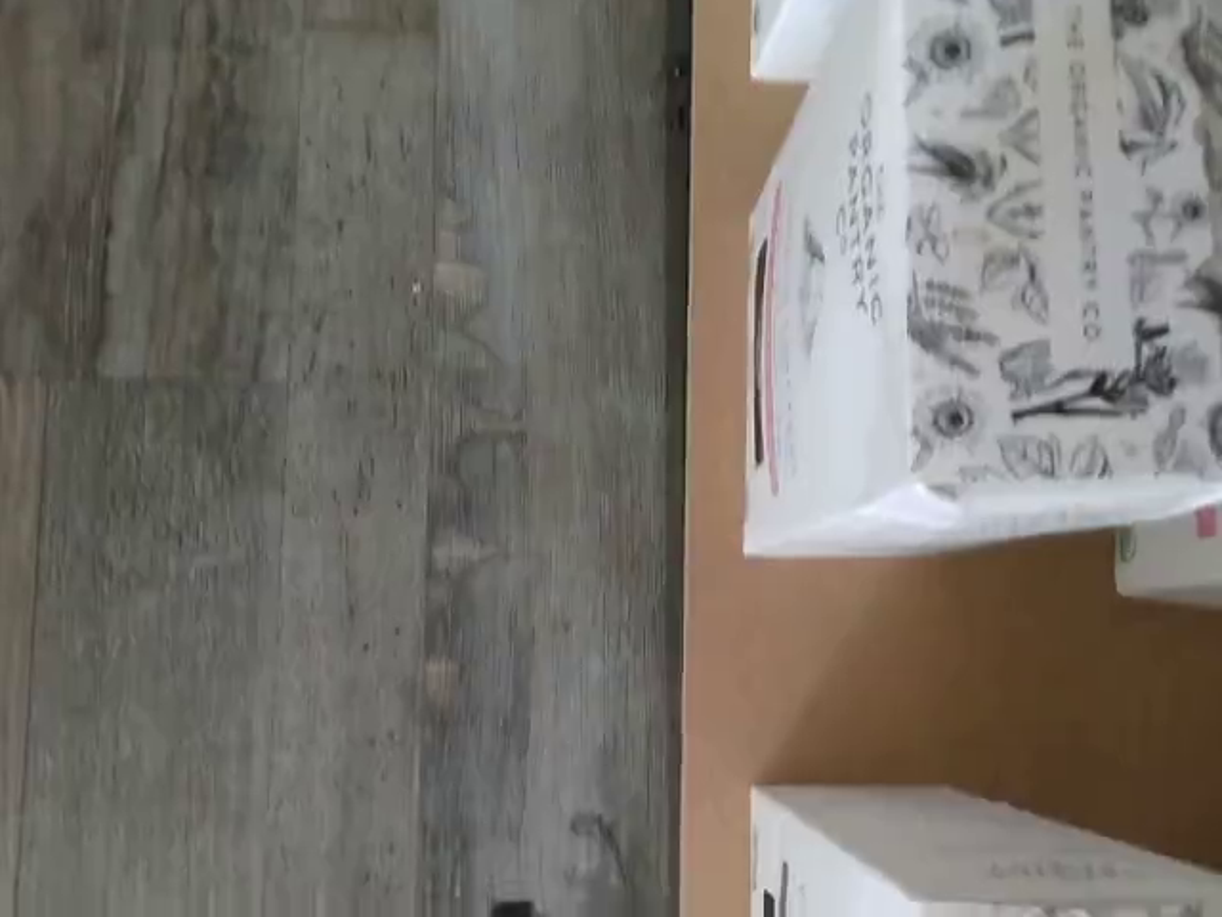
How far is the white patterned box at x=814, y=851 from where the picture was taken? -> 10.9 inches
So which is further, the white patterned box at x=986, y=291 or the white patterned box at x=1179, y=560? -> the white patterned box at x=1179, y=560
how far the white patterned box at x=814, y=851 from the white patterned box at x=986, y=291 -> 5.6 inches
